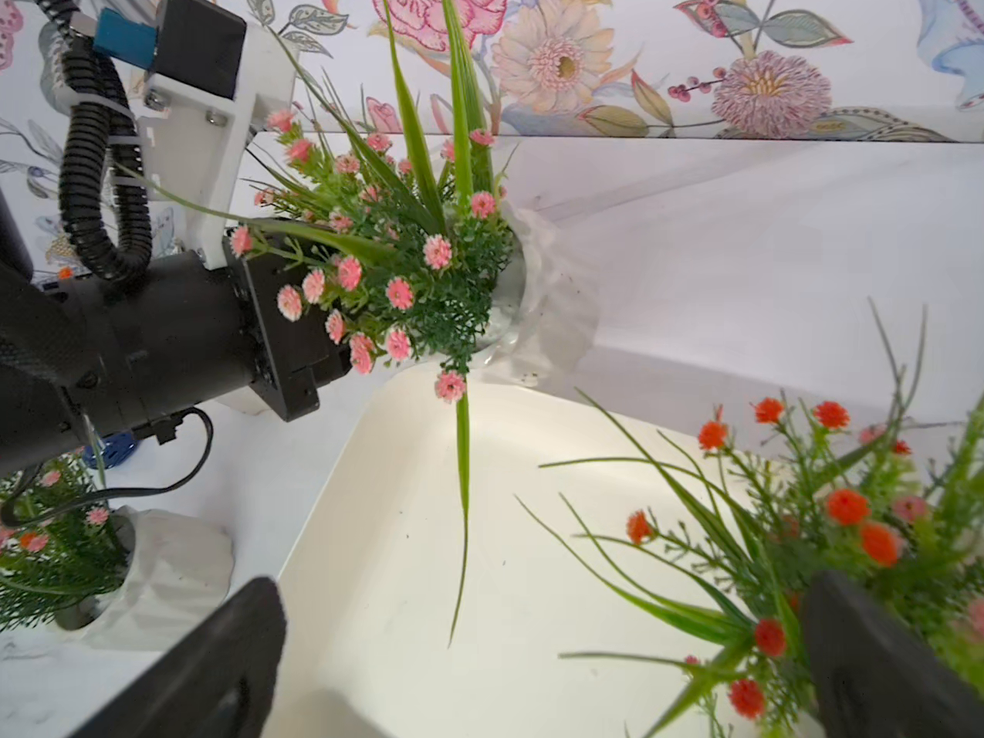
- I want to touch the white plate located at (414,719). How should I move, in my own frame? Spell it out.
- left by three inches; down by eleven inches; forward by five inches
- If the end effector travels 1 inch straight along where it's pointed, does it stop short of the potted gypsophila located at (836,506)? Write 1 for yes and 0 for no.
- 1
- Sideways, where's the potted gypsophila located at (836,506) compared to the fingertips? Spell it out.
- right by three inches
